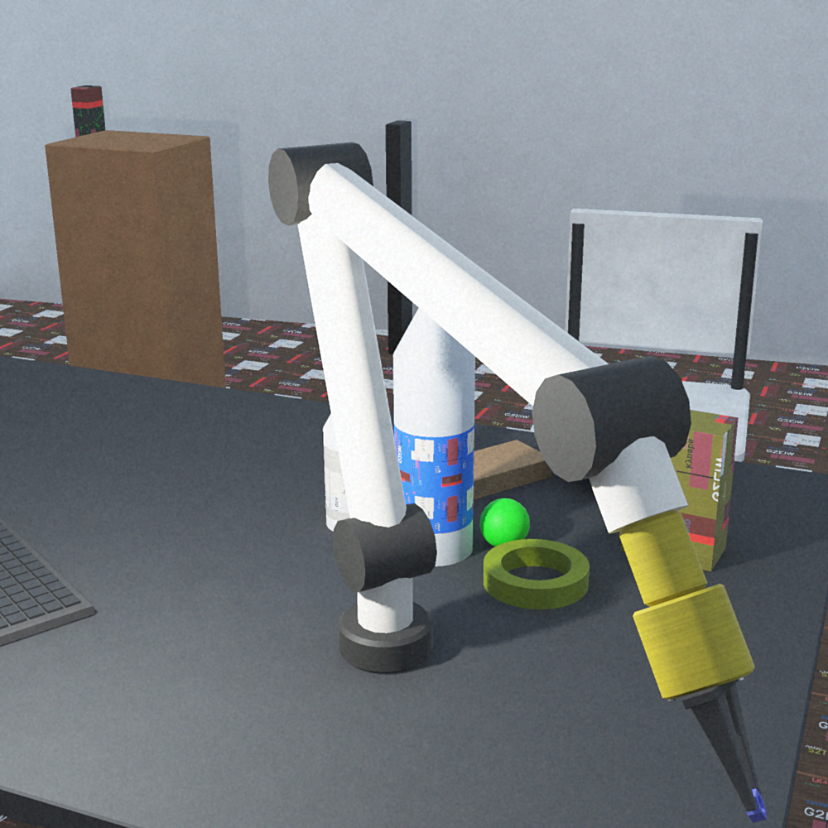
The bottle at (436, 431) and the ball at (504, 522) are 0.14m apart.
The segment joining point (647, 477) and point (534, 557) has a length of 0.61m.
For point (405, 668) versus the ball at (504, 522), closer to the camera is point (405, 668).
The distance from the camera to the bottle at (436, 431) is 1.30m.
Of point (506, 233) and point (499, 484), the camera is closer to point (499, 484).
